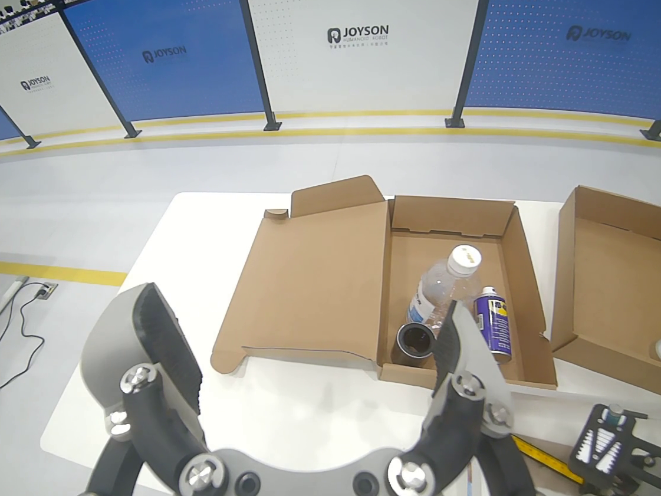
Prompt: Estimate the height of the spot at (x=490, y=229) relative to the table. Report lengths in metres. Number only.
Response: 0.020

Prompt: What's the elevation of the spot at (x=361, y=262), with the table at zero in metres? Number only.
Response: 0.056

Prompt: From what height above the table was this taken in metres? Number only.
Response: 0.436

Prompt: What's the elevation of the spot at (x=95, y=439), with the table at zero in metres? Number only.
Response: 0.000

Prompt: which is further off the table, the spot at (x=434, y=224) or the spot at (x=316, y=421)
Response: spot at (x=434, y=224)

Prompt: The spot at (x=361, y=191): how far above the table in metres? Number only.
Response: 0.074

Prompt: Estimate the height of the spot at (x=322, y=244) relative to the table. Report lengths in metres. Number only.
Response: 0.034

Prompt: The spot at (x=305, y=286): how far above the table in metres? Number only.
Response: 0.031

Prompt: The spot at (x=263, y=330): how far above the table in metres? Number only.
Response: 0.020

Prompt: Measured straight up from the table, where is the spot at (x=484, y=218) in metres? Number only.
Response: 0.040

